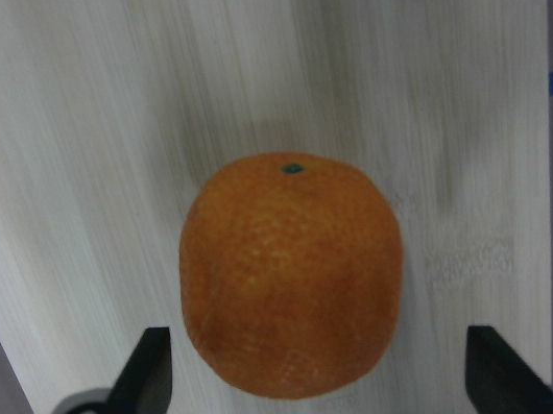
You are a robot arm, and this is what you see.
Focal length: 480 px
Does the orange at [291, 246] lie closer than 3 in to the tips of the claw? yes
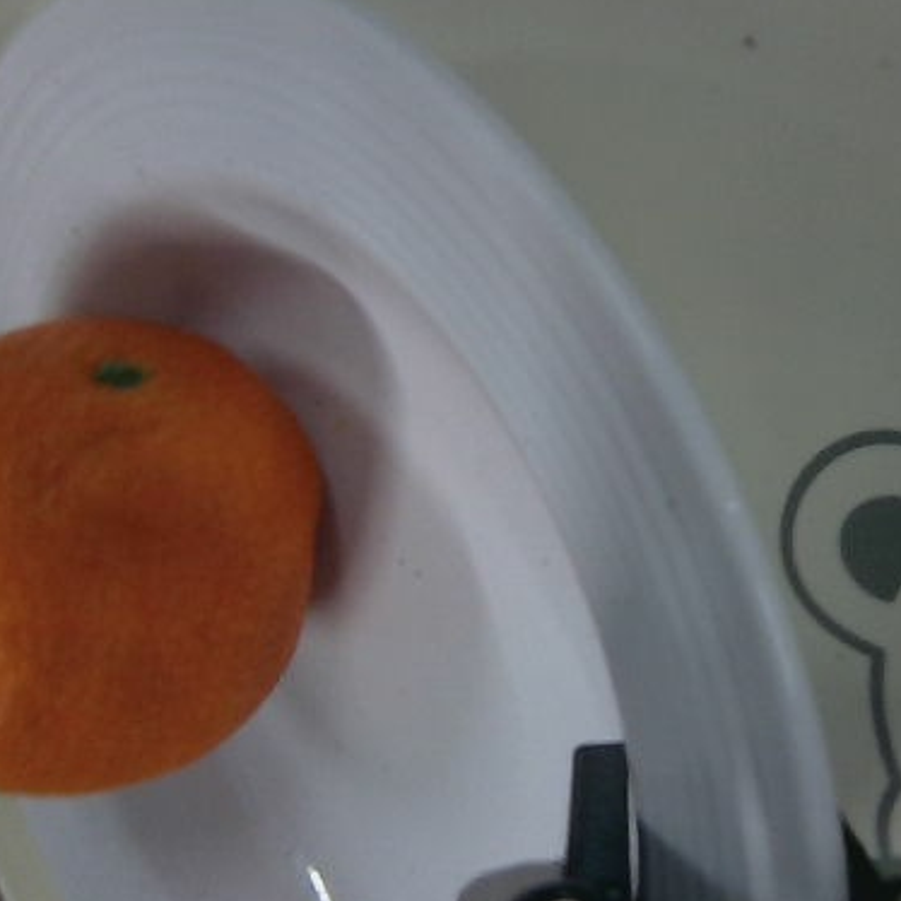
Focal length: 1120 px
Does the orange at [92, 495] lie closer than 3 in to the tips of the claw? no
